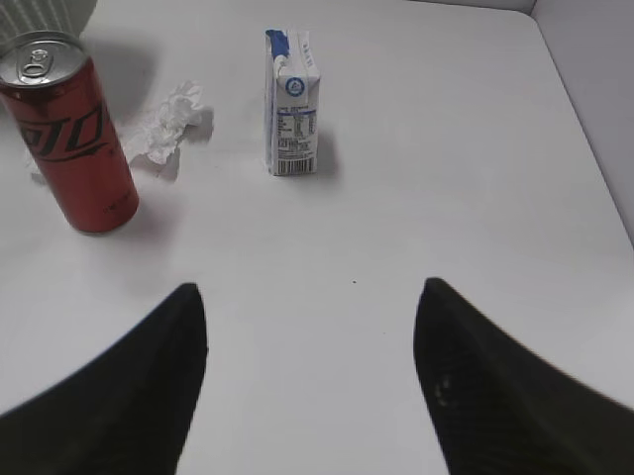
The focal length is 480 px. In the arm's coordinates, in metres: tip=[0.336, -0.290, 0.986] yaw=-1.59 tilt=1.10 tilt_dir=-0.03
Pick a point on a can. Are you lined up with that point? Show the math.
Can: pixel (52, 93)
Going straight down, the gripper lands: below the picture
Gap right in the picture ≈ -0.142 m
Gap up in the picture ≈ 0.175 m
Picture right, in the arm's axes = (cos(yaw), sin(yaw)) = (cos(-1.59), sin(-1.59)) = (-0.019, -1.000)
Picture up, in the arm's axes = (-sin(yaw), cos(yaw)) = (1.000, -0.019)
Move = gap right * picture right + gap up * picture up = -0.142 * (-0.019, -1.000) + 0.175 * (1.000, -0.019) = (0.178, 0.139) m
Target = tip + move = (0.336, -0.290) + (0.178, 0.139) = (0.514, -0.151) m
Length of the move = sqrt(0.178^2 + 0.139^2) = 0.226 m
Lined up (within 0.02 m)? 0.226 >= 0.02, so no
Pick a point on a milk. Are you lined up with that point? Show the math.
Milk: pixel (293, 78)
Going straight down, the gripper lands: below the picture
Gap right in the picture ≈ -0.008 m
Gap up in the picture ≈ 0.244 m
Picture right, in the arm's axes = (cos(yaw), sin(yaw)) = (cos(-1.59), sin(-1.59)) = (-0.019, -1.000)
Picture up, in the arm's axes = (-sin(yaw), cos(yaw)) = (1.000, -0.019)
Move = gap right * picture right + gap up * picture up = -0.008 * (-0.019, -1.000) + 0.244 * (1.000, -0.019) = (0.244, 0.003) m
Target = tip + move = (0.336, -0.290) + (0.244, 0.003) = (0.580, -0.287) m
Length of the move = sqrt(0.244^2 + 0.003^2) = 0.244 m
Lined up (within 0.02 m)? 0.244 >= 0.02, so no
